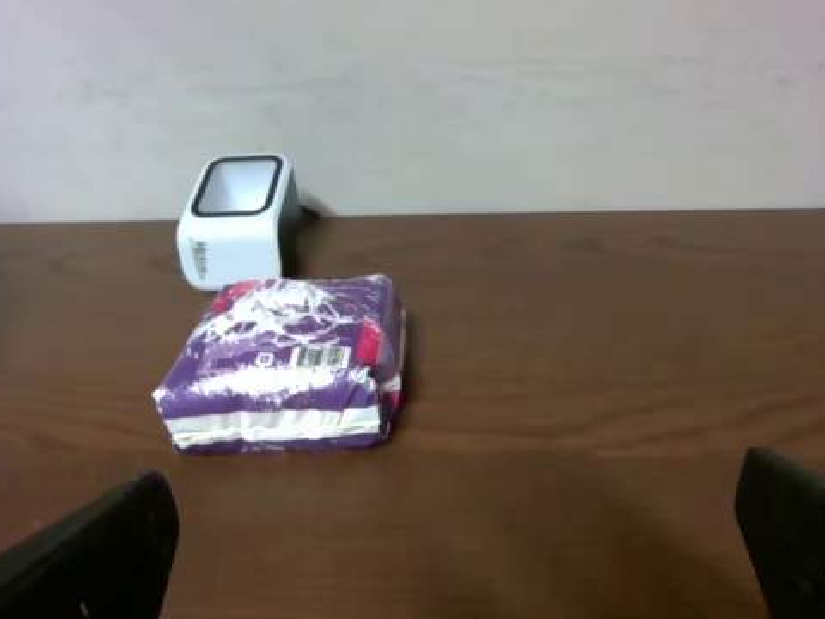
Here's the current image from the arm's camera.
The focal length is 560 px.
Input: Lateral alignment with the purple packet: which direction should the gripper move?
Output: left
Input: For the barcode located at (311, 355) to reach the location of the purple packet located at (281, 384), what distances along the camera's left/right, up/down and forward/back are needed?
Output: left: 14 millimetres, down: 15 millimetres, back: 12 millimetres
